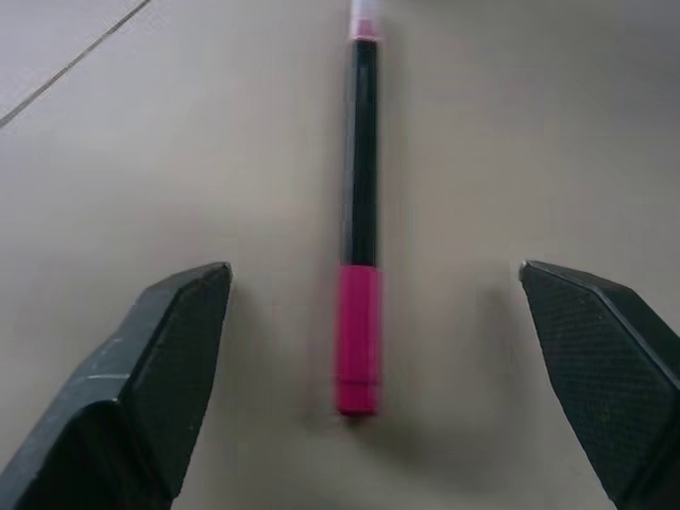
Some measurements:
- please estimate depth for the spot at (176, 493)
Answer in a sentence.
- The picture puts the spot at (176, 493) at a depth of 6.7 centimeters.
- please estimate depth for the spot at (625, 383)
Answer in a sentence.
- The picture puts the spot at (625, 383) at a depth of 6.4 centimeters.
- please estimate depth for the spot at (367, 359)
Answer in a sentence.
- The picture puts the spot at (367, 359) at a depth of 9.2 centimeters.
